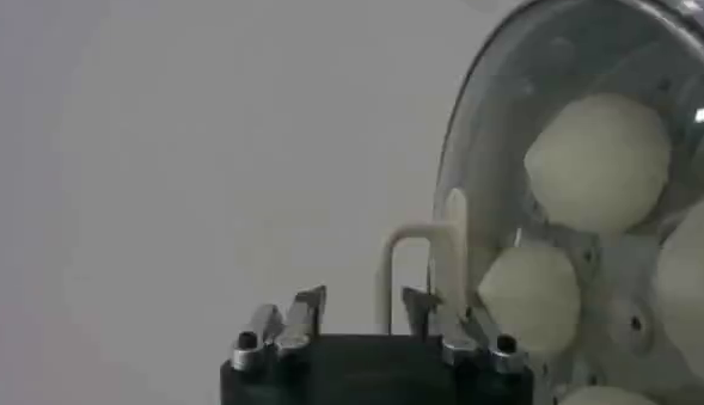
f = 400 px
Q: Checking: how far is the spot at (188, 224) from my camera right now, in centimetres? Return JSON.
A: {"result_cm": 42.0}
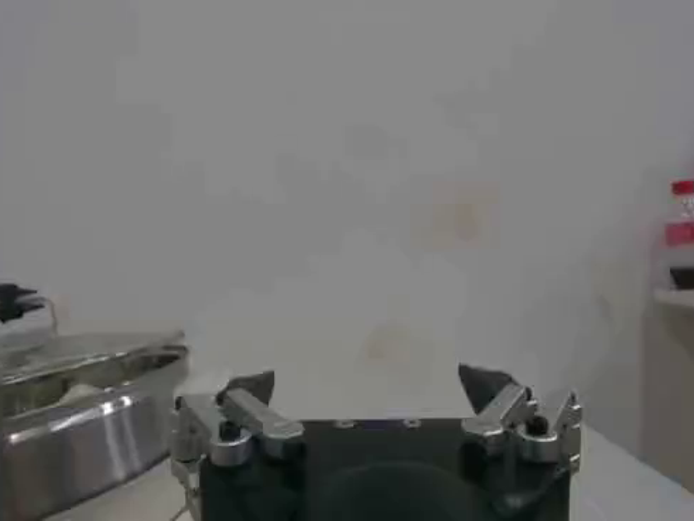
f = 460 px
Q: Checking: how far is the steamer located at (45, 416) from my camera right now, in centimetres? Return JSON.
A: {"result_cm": 32.5}
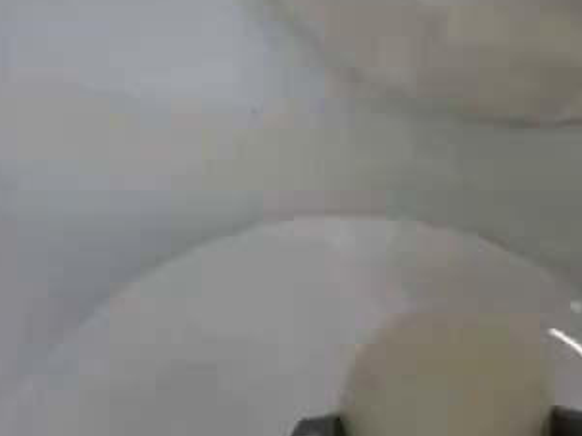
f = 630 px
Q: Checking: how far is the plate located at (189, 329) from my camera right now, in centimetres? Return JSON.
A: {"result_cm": 26.5}
